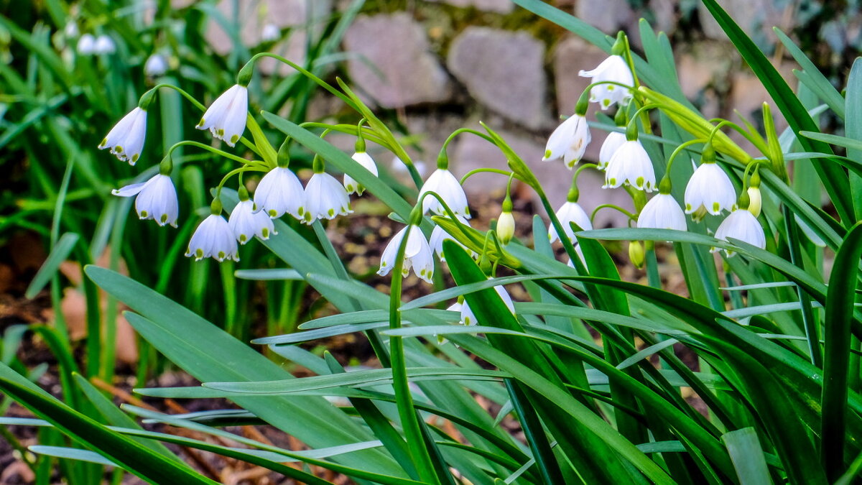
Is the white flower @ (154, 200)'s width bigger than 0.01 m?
yes
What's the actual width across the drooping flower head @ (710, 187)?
I'd put it at 0.018 m.
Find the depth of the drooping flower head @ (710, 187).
Somewhere near 0.421 m.
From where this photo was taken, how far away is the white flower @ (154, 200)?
0.438 m.
